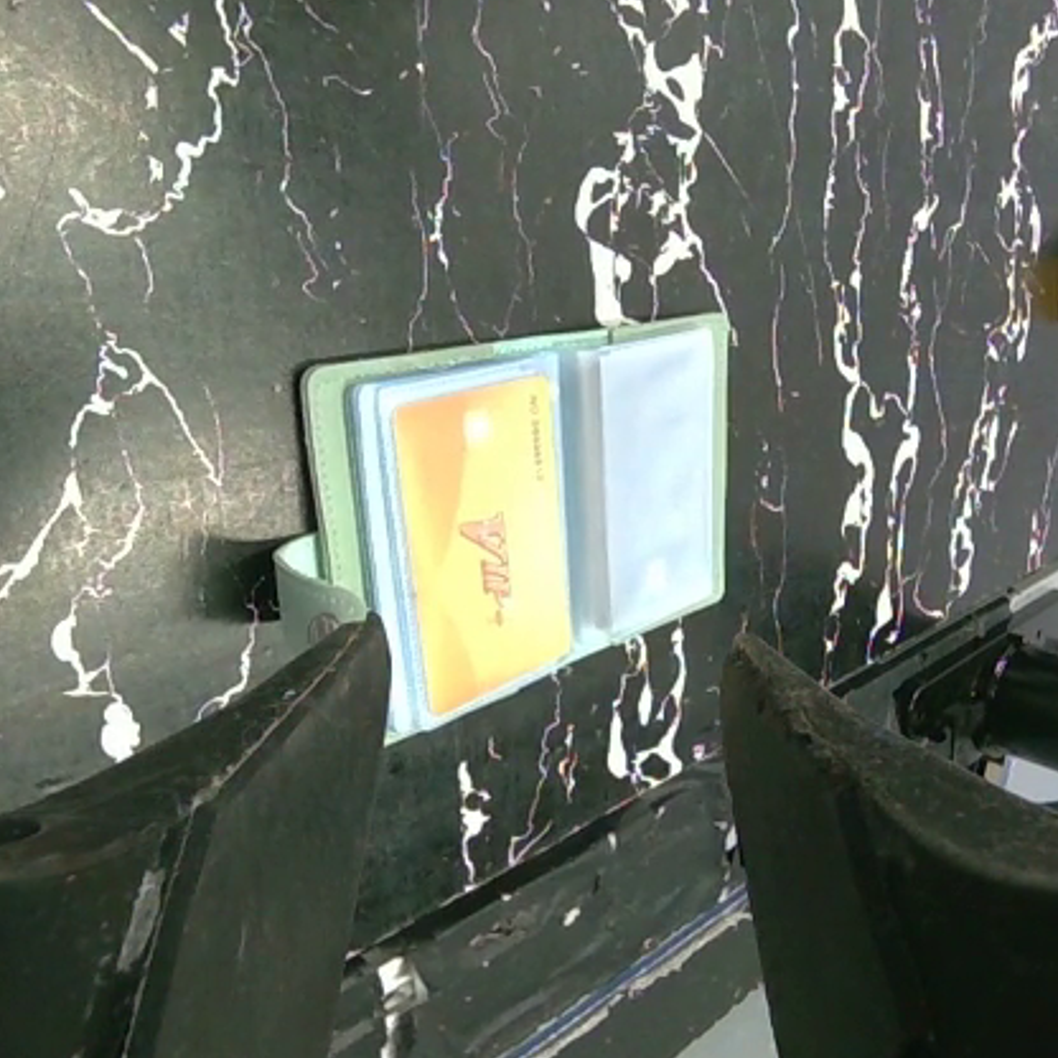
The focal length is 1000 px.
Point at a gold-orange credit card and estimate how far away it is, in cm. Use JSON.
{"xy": [481, 497], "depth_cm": 27.1}
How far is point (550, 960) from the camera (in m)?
0.348
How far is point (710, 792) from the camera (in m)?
0.397
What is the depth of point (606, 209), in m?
0.300
